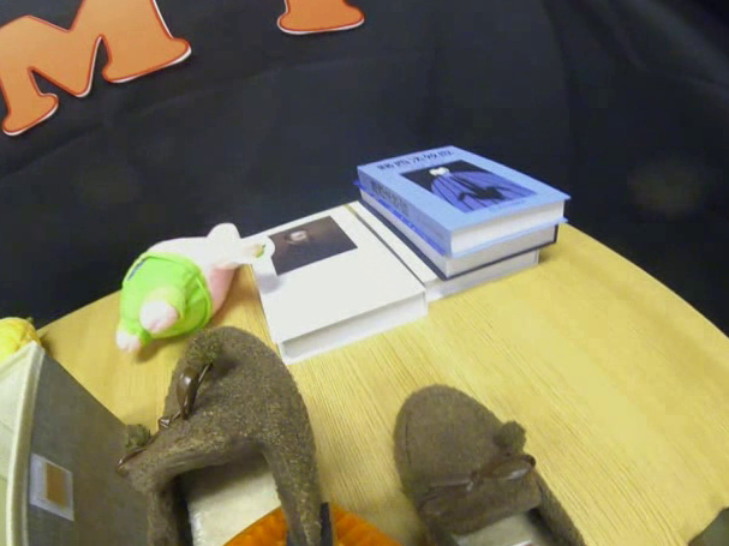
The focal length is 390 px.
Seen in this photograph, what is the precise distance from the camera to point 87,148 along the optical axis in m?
0.530

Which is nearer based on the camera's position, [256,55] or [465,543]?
[465,543]

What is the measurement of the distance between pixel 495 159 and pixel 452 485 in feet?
2.564

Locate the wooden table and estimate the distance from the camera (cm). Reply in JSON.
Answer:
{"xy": [637, 377], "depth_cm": 27.5}

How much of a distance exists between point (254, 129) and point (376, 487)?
0.645m

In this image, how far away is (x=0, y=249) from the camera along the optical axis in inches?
20.66

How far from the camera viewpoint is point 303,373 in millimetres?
351

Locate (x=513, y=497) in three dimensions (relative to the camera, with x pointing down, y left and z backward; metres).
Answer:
(0.125, -0.082, -0.160)

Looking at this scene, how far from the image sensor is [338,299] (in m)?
0.387

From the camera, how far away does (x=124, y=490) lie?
184mm

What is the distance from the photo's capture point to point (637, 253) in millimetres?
758

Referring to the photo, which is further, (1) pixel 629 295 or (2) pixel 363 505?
(1) pixel 629 295

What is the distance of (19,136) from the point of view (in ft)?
1.488

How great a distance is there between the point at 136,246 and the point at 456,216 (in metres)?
0.583

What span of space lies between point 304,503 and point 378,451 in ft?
0.575

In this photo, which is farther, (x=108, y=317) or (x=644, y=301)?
(x=108, y=317)

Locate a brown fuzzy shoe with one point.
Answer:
(240, 413)

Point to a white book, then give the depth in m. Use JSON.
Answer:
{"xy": [336, 281], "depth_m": 0.416}

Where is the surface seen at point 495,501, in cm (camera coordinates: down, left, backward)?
(12.8, -7.3, -16.2)

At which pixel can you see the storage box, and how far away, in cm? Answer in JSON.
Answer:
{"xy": [84, 497], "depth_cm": 14.1}

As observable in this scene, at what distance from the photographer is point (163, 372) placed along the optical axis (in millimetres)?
381
